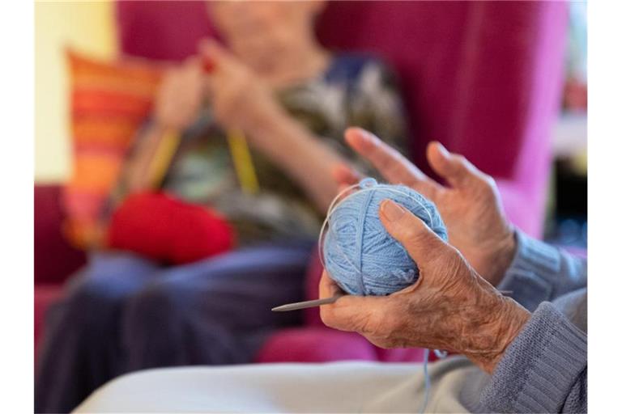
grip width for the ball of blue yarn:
82 mm
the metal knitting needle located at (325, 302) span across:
4 mm
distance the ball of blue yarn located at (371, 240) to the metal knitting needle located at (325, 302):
63 mm
